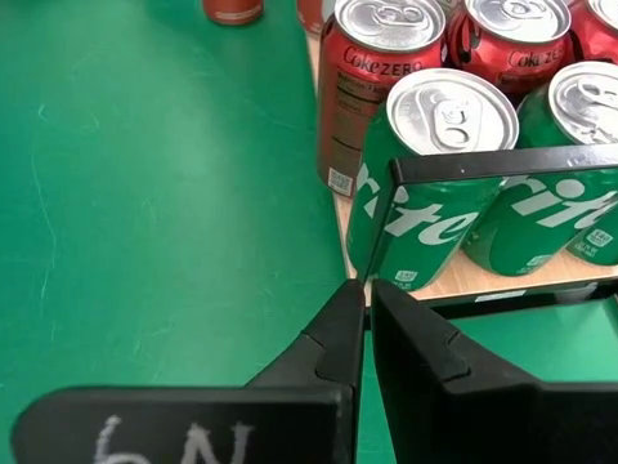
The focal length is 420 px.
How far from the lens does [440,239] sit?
0.189m

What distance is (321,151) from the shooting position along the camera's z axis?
0.269m

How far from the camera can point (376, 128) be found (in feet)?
0.574

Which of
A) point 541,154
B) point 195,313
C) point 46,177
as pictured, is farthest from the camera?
point 46,177

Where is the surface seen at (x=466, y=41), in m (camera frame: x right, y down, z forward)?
(0.079, -0.095, 0.204)

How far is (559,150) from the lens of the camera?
0.468ft

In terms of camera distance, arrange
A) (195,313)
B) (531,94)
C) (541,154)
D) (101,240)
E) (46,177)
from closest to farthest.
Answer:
(541,154), (531,94), (195,313), (101,240), (46,177)

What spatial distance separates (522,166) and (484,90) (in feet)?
0.165

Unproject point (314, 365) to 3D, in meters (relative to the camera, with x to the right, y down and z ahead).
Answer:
(0.001, 0.020, 0.064)

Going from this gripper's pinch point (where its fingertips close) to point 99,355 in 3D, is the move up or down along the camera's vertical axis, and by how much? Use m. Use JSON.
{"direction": "down", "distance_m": 0.062}

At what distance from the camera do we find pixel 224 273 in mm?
311

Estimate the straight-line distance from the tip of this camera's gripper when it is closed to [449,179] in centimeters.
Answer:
5.4

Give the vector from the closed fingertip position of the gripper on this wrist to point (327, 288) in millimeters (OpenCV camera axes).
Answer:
(-3, 23, 197)

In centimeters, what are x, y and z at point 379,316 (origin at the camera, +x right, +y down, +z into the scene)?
(1.6, 1.9, 9.4)

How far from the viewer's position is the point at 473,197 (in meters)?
0.162

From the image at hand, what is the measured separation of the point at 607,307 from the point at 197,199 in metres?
0.327

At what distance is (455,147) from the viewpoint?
0.517 ft

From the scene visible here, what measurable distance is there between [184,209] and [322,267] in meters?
0.118

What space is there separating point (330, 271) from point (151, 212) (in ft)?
0.483

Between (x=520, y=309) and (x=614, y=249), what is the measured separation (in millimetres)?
79

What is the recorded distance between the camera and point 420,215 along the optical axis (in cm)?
17.3

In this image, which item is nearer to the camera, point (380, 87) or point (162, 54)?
point (380, 87)

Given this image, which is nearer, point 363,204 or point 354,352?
point 354,352

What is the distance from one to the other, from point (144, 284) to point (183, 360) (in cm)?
6.3

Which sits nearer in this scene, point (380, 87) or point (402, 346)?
point (402, 346)

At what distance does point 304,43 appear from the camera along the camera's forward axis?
17.19 inches

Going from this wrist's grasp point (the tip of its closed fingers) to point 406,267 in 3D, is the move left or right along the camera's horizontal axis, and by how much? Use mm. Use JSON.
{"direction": "right", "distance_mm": 33}
